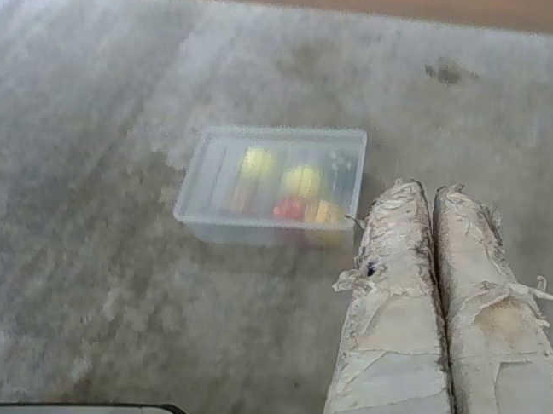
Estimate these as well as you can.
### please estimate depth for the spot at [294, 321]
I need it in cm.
78.3 cm

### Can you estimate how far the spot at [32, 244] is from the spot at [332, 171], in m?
0.501 m

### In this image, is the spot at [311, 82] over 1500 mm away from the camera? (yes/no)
no

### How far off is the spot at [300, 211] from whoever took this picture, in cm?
82.7 cm

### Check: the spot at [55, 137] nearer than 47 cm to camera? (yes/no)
no

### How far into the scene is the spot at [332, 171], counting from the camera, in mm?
854 mm

